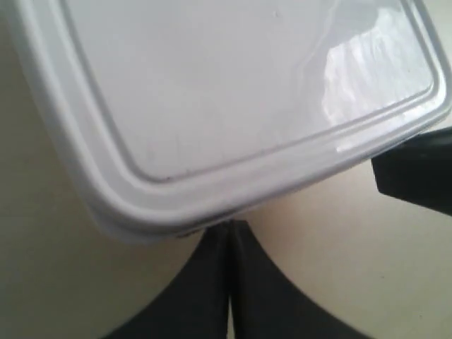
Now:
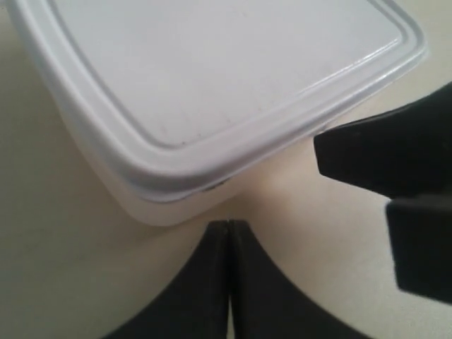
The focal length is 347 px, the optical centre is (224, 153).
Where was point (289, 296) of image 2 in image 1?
on the gripper
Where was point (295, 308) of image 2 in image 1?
on the gripper
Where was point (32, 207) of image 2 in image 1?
out of view
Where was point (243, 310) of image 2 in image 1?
on the gripper
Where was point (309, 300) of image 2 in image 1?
on the gripper
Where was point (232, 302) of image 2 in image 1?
on the gripper
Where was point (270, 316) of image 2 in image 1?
on the gripper
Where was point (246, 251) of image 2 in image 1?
on the gripper
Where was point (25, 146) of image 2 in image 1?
out of view
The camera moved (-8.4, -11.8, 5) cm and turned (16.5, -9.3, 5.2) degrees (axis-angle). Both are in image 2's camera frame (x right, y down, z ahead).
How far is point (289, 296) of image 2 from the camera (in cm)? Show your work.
In image 1: it moves with the camera, so can't triangulate
Depth by eye ≈ 7.3 cm
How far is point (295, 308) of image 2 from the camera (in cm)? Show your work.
In image 1: it moves with the camera, so can't triangulate
Depth by eye ≈ 6.8 cm
